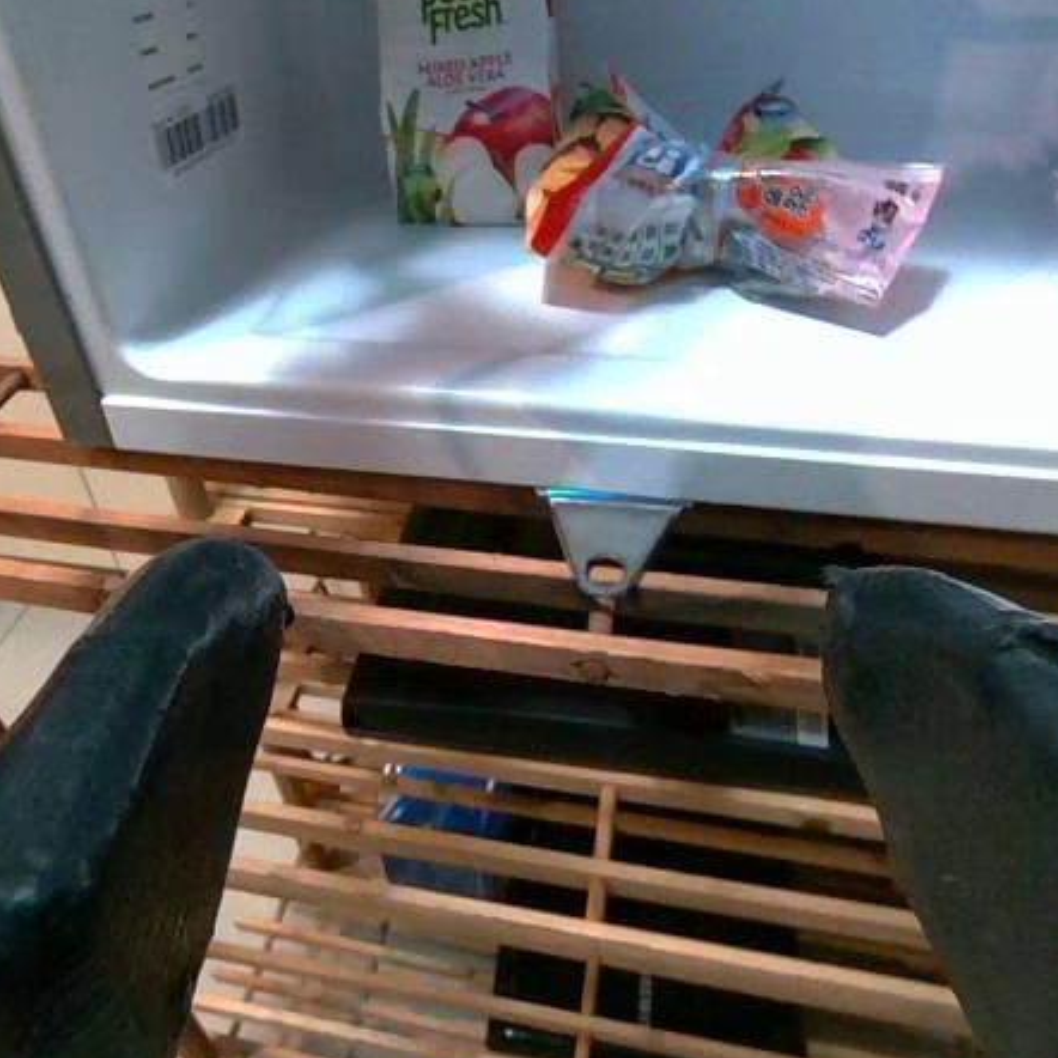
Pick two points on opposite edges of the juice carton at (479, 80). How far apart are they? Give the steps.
True size ≈ 7.0 cm
Opposite edges: (381, 87), (553, 76)
Size in pixels = √((553 − 381)² + (87 − 76)²) = 172 px
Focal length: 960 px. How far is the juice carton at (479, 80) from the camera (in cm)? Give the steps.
Distance = focal length × true size ÷ size in pixels = 960 × 7.0 ÷ 172 = 39.1 cm
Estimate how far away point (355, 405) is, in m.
0.335
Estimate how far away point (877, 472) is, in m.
0.299
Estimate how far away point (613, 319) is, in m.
0.354
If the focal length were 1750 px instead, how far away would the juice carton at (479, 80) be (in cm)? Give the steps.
Distance = focal length × true size ÷ size in pixels = 1750 × 7.0 ÷ 172 = 71.2 cm
